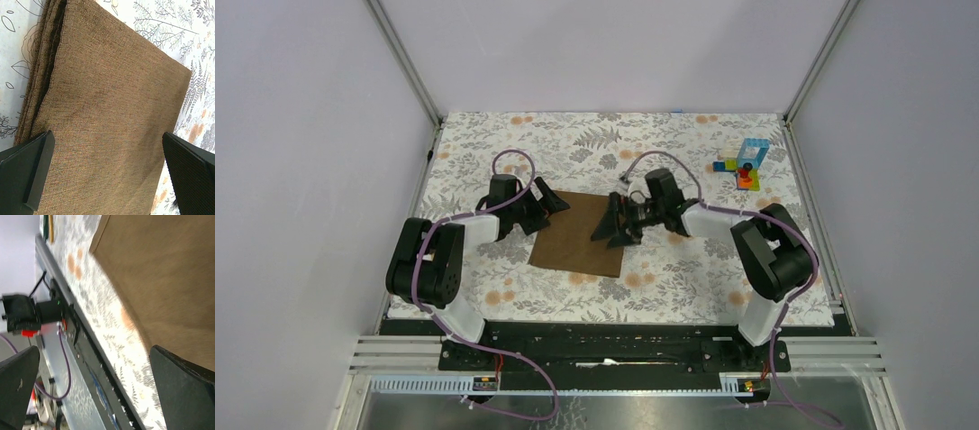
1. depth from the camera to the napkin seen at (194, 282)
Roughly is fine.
17cm
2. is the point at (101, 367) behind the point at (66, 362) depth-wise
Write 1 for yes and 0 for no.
0
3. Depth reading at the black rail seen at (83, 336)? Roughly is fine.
43cm
